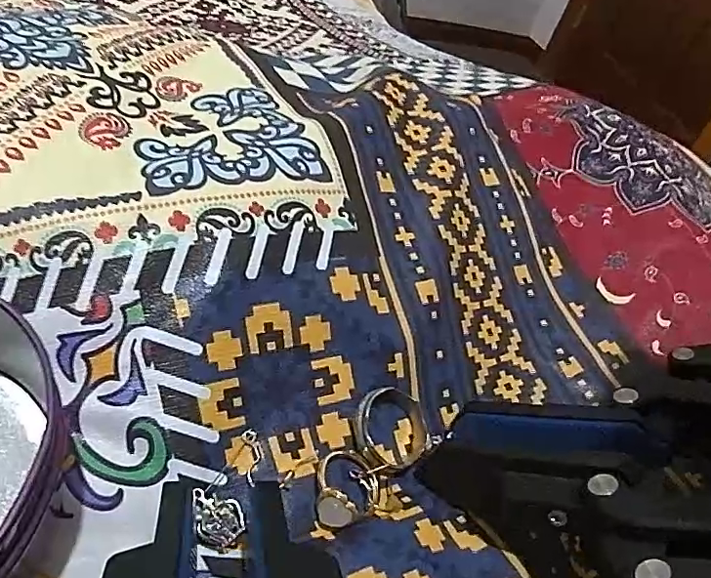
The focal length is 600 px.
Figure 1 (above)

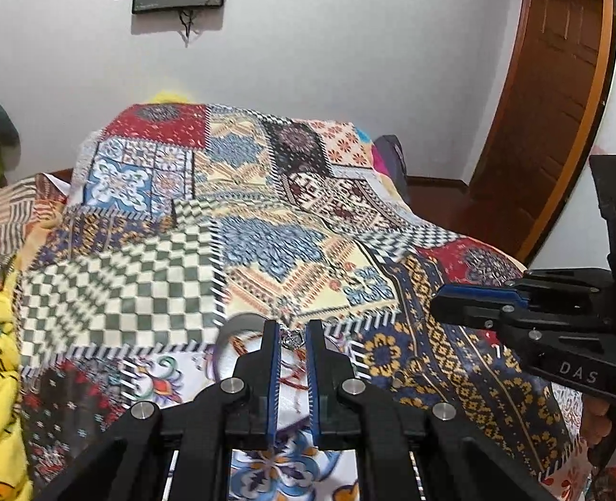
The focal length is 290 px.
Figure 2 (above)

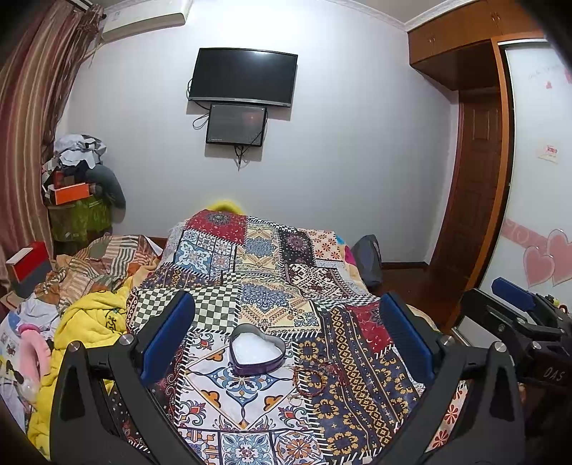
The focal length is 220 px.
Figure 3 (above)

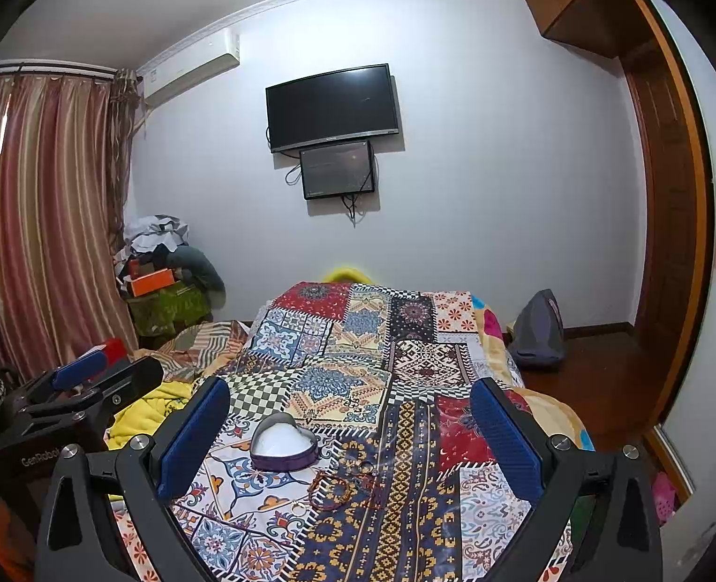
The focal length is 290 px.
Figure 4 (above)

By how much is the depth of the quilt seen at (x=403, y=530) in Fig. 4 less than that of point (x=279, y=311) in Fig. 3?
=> 204 millimetres.
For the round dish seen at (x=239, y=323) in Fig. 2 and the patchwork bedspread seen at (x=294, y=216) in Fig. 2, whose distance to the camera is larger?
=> The patchwork bedspread.
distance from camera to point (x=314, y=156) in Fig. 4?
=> ~1455 millimetres.
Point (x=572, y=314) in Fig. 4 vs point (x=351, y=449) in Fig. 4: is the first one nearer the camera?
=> No.
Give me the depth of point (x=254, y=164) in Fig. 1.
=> ~155 millimetres.
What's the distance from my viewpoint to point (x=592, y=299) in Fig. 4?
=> ~1487 millimetres.
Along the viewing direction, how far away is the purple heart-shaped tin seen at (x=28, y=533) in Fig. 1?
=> ~84 millimetres.
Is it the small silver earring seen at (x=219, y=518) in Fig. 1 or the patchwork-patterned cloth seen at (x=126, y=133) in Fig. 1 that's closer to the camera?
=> The small silver earring.
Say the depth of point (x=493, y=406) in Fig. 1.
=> ~148 millimetres.
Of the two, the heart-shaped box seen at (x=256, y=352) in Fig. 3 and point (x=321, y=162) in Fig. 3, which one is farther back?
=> Point (x=321, y=162) in Fig. 3.
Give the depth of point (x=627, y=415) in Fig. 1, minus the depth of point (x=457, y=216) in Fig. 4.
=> -1370 millimetres.
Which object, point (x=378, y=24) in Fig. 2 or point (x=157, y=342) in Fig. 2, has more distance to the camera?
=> Point (x=378, y=24) in Fig. 2.
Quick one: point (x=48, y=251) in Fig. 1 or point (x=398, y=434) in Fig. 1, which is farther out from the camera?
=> Point (x=398, y=434) in Fig. 1.
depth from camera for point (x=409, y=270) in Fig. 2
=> ~319 millimetres.
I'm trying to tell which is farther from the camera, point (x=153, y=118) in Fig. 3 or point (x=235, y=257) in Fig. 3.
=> Point (x=153, y=118) in Fig. 3.
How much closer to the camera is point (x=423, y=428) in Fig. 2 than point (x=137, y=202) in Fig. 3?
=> 1382 millimetres.
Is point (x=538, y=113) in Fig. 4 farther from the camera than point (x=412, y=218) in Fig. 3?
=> No.
